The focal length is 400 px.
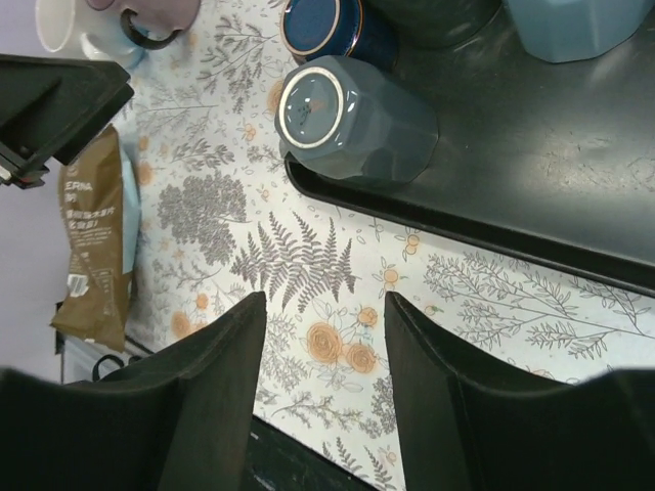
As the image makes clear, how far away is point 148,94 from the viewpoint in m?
0.50

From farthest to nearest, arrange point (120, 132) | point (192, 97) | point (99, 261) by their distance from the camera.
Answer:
point (120, 132) > point (99, 261) > point (192, 97)

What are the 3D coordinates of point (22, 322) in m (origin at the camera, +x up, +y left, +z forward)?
(-0.115, 0.486, 0.631)

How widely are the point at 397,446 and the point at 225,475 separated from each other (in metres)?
0.30

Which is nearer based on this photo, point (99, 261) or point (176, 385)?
point (176, 385)

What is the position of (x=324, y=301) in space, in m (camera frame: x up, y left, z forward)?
(-0.048, 0.003, 0.381)

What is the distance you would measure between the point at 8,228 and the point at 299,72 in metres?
0.57

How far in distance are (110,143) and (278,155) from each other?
0.802 feet

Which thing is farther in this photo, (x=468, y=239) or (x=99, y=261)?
(x=99, y=261)

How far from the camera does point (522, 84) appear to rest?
0.28 m

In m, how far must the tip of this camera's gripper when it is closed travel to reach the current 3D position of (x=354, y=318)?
0.22

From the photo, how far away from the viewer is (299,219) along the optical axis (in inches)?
15.32

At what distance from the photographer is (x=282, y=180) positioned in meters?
0.40

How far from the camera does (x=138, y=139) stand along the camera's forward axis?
520 mm

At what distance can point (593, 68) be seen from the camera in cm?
25.3

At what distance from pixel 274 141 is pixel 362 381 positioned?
0.24 metres

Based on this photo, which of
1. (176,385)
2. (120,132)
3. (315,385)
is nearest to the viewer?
(176,385)

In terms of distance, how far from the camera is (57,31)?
445 mm

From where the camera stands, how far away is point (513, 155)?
281 millimetres

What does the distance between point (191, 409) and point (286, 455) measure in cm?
40.4

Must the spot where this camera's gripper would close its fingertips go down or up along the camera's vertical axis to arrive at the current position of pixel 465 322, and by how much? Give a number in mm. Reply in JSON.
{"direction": "down", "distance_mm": 37}

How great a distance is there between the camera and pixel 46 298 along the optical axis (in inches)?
25.68

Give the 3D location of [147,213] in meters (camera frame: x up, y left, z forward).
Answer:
(0.048, 0.235, 0.522)

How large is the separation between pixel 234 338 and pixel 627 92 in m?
0.28

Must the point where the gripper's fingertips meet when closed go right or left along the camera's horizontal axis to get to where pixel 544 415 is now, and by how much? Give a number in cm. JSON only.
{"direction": "right", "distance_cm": 2.6}

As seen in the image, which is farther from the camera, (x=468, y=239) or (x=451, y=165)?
(x=451, y=165)

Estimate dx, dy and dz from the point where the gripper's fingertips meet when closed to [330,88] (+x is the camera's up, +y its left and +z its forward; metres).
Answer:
(0.112, -0.003, 0.080)
